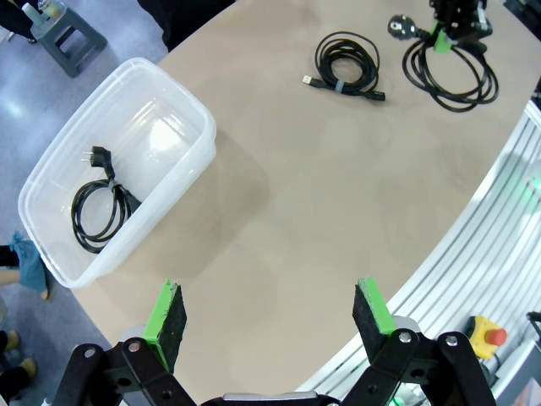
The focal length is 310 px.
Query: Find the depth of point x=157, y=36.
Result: approx. 1565mm
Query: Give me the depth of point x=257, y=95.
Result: approx. 505mm
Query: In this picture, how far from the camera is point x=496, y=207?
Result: approx. 587mm
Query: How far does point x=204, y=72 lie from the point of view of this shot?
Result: approx. 520mm
